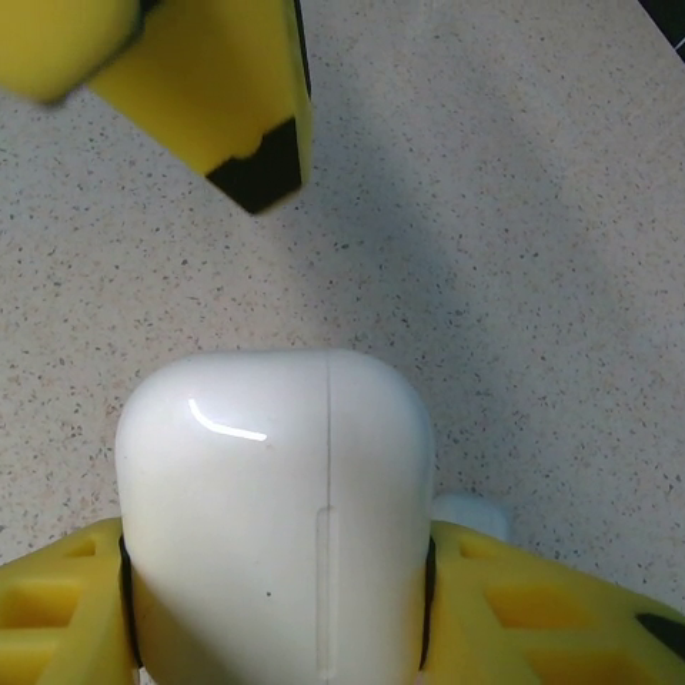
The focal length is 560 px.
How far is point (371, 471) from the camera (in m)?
0.067
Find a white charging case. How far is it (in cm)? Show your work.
Position in the image: (276, 470)
Edges: (123, 518), (428, 518)
Span in pixels = 428 - 123 = 305 px
True span ≈ 4.0 cm
Distance = focal length * true span / span in pixels = 560 * 4.0 / 305 = 7.3 cm
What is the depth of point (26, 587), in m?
0.069
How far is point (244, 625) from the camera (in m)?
0.070
